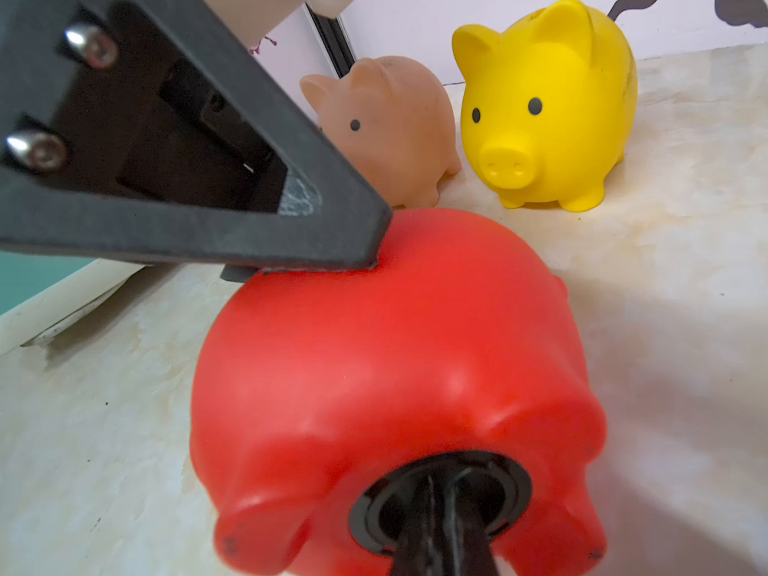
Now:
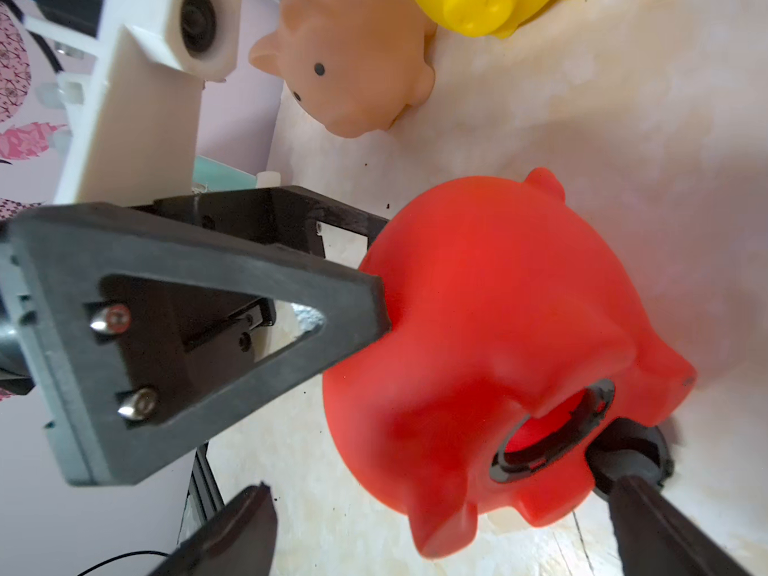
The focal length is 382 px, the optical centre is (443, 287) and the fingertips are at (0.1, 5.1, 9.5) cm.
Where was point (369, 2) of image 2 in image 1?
[422, 115]
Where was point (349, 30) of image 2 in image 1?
[398, 118]
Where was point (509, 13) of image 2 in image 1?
[526, 184]
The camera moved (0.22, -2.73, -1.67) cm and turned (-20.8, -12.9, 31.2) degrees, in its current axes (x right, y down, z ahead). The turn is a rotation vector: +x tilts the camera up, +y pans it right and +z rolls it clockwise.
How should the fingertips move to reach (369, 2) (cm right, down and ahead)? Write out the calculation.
Match in image 1: (422, 115)
Lens distortion: small, but non-square pixels can throw off triangulation
Depth by eye ~ 24.3 cm
Right of the camera ~ -4.7 cm
Down from the camera ~ -16.9 cm
From the fingertips = (right, down, depth) - fingertips = (-4.7, -16.9, 24.3) - (0.1, 5.1, 9.5) = (-4.8, -22.0, 14.8) cm
If I closed now, would that point be between the fingertips? no
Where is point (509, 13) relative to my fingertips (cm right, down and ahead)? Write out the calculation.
Match in image 1: (526, 184)
Lens distortion: small, but non-square pixels can throw off triangulation
Depth by eye ~ 18.9 cm
Right of the camera ~ 3.3 cm
Down from the camera ~ -12.7 cm
From the fingertips = (right, down, depth) - fingertips = (3.3, -12.7, 18.9) - (0.1, 5.1, 9.5) = (3.2, -17.8, 9.4) cm
If I closed now, would that point be between the fingertips? no
